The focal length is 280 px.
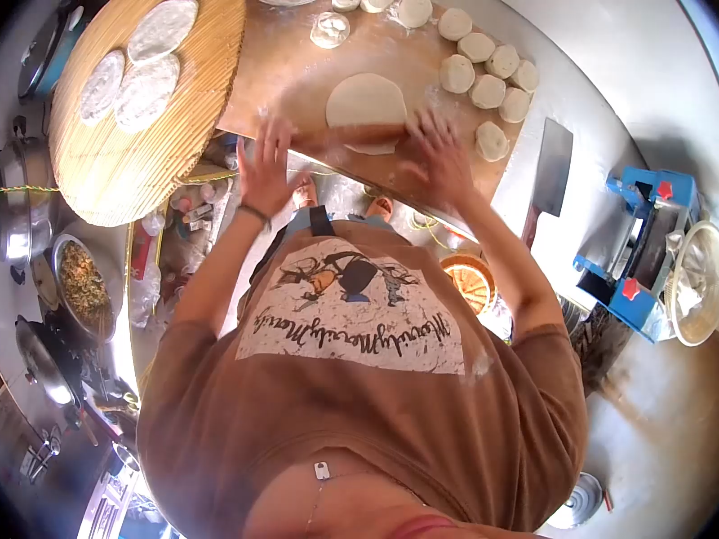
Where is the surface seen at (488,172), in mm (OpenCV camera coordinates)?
(243, -184, 461)

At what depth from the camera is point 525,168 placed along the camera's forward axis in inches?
18.95

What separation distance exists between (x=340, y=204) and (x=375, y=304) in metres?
1.166

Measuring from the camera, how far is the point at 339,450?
160mm

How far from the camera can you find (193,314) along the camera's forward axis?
0.295 m

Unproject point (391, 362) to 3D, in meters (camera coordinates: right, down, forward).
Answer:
(0.023, 0.069, 0.195)

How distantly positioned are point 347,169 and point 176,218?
1.273 meters

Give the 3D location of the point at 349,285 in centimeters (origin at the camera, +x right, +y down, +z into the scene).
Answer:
(-0.9, 1.5, 25.9)

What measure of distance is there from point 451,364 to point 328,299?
0.116 meters

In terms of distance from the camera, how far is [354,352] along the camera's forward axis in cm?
19.8

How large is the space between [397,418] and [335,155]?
0.419 m

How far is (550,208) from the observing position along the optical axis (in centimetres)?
51.5

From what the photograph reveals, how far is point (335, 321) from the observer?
21.5 cm

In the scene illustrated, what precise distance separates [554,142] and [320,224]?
0.540 m

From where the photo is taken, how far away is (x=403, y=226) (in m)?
1.395

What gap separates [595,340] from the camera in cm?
191.2

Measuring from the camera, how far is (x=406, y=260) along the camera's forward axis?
371 millimetres
